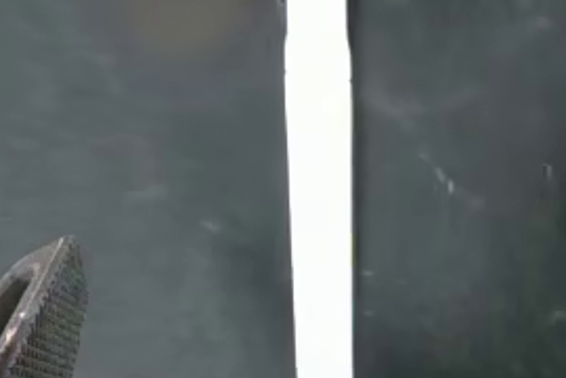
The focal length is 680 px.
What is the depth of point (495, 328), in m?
0.200
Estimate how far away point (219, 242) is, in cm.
19.4
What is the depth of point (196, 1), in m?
0.172
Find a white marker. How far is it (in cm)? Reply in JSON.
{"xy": [319, 97], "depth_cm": 17.2}
